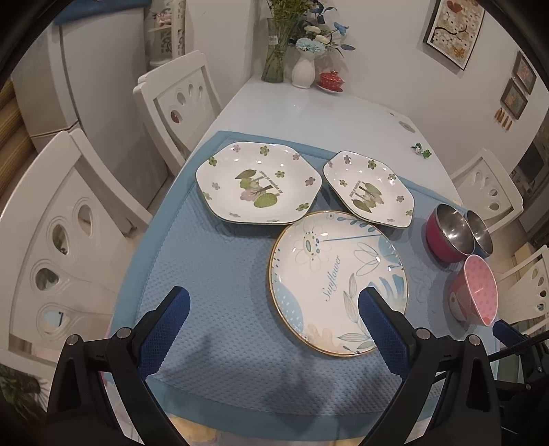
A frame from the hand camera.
Say the depth of the point at 244,64. 58.3 centimetres, roughly.
What's farther from the viewpoint: the point at 229,220 or the point at 208,79? The point at 208,79 is further.
Are the camera and the point at 250,218 separated by more than 50 centimetres? Answer yes or no. No
Which is at a greater distance from the camera, the point at 179,151 or the point at 403,250? The point at 179,151, it's more distant.
Under 62 centimetres from the camera, the point at 206,270? Answer yes or no. Yes
Measure the straight-line distance from the point at 403,250 to the point at 206,270. Around 31.5 centimetres, point to point.
how far between the point at 244,64 and the point at 208,79 Approximately 15.4 centimetres.
